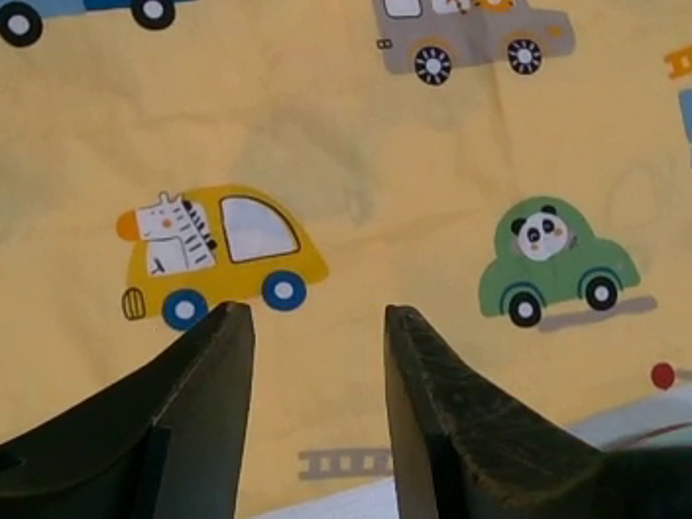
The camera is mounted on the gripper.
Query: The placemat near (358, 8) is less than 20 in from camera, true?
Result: Yes
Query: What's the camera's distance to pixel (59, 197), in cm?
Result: 31.6
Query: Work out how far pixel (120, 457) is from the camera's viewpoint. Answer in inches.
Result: 3.0
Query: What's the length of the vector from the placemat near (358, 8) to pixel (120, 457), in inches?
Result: 12.1
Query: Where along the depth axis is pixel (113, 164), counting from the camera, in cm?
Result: 32.1
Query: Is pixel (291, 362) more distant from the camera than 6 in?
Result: Yes
